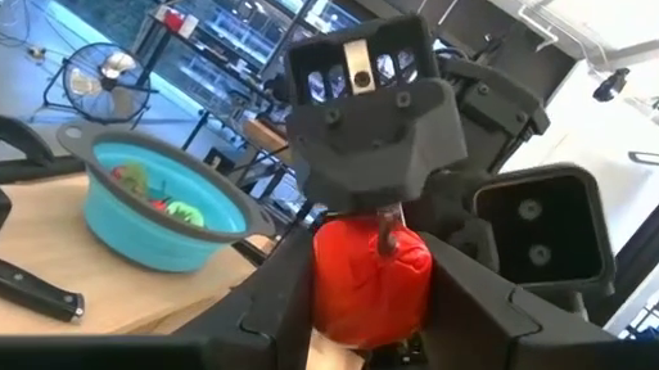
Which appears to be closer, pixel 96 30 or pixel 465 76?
pixel 465 76

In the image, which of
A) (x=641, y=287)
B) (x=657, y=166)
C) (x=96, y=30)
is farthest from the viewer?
(x=96, y=30)

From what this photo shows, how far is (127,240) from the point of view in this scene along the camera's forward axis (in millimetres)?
393

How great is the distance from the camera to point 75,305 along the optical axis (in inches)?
12.27

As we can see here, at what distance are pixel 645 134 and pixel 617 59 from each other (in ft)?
2.410

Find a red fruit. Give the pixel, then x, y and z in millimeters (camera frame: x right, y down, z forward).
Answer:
(369, 280), at (8, 20, 86)

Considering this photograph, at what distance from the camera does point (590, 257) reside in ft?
0.527

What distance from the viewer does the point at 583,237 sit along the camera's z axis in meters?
0.161

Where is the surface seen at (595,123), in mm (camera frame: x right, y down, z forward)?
(2542, -584, 3935)

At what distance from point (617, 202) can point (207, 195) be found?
13.976ft

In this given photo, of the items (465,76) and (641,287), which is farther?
(641,287)

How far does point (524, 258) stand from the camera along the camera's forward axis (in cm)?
17.1

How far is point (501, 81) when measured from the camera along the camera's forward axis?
224mm

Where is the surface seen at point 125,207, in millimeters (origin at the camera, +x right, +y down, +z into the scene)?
(-184, 20, 374)

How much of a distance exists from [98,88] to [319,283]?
336.0 cm

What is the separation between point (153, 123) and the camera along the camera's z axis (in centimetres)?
335.1

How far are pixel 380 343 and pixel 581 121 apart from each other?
4.650 meters

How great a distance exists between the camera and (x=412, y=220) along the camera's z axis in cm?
16.5
